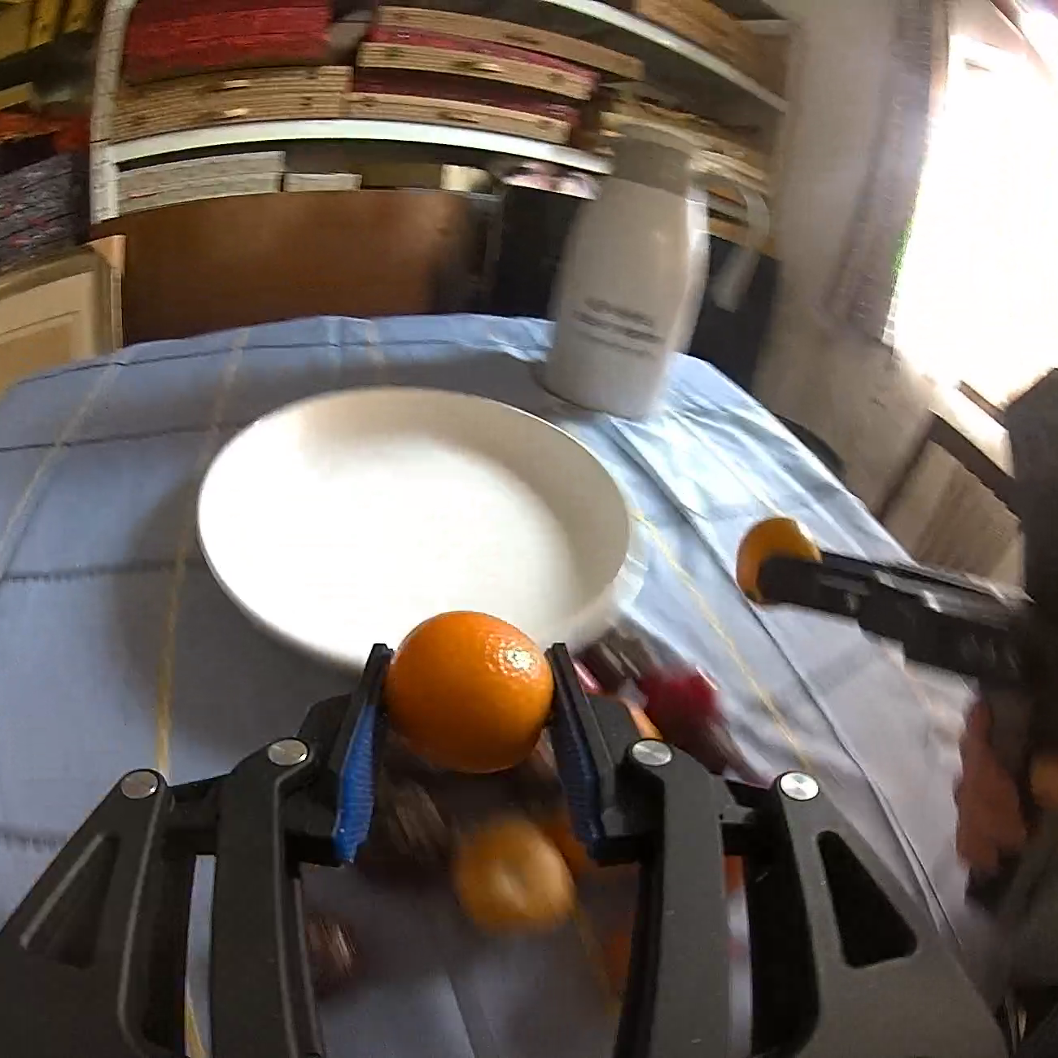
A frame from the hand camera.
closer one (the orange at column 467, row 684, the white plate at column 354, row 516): the orange
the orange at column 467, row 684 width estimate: 3.4 centimeters
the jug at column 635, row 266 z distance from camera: 38.4 centimeters
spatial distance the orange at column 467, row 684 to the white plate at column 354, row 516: 22.7 centimeters
